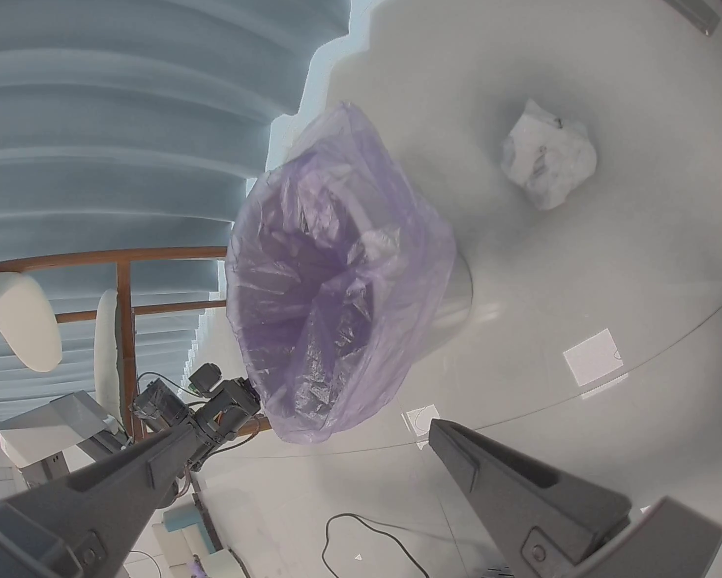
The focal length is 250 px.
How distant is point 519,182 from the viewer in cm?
25.5

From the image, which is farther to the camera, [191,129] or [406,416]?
[191,129]

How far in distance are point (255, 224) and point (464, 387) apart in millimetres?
345

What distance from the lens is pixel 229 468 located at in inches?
45.32

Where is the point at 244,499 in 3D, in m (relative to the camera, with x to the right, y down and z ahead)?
(-0.610, 1.184, 1.041)

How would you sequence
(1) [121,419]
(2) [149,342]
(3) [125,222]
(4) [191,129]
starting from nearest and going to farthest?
(1) [121,419] → (4) [191,129] → (3) [125,222] → (2) [149,342]

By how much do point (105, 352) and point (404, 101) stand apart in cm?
66.4

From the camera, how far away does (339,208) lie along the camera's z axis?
17.7 centimetres

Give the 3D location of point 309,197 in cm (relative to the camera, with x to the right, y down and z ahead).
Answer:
(-3.7, -7.0, 18.5)

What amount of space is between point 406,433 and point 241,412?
282 mm

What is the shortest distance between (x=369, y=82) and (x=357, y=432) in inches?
28.14

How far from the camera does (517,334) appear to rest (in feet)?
0.982

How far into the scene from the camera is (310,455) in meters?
0.597

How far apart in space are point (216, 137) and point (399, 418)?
0.750 m

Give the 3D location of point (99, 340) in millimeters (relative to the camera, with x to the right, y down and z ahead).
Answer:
(-436, 81, 282)

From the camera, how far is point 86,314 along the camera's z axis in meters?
0.466

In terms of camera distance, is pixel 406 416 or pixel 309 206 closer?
pixel 309 206

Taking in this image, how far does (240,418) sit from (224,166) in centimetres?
60.2

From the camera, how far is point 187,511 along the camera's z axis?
82.51 inches

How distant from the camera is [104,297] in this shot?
34.0 centimetres

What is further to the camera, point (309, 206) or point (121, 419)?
point (121, 419)

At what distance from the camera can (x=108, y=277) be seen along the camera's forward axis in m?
0.614

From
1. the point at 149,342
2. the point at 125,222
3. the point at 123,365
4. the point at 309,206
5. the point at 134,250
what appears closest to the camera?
the point at 309,206
